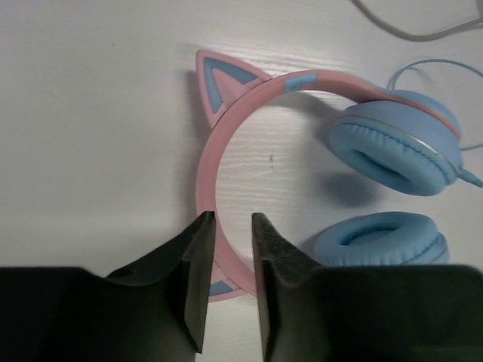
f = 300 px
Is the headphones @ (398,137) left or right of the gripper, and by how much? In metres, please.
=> 0.101 metres right
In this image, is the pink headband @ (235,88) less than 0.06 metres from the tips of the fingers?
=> no
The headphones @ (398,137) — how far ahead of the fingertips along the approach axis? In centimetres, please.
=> 5.5 centimetres
